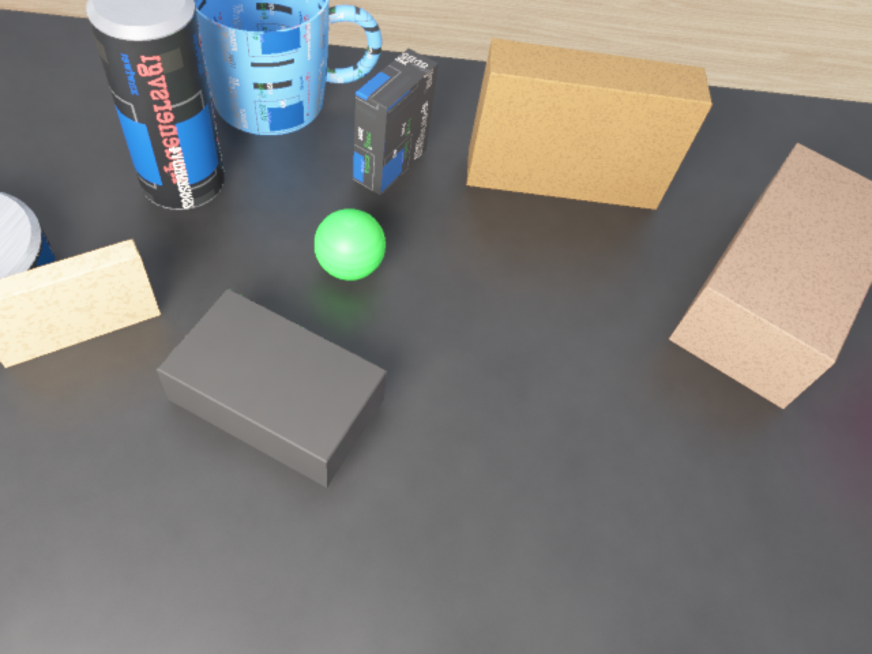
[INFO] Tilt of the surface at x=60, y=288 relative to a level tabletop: 89 deg
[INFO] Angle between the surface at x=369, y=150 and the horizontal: 90 deg
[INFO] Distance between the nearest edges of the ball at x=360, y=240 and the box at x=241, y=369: 2 in
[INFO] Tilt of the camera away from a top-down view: 33 deg
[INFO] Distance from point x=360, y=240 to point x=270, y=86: 5 in
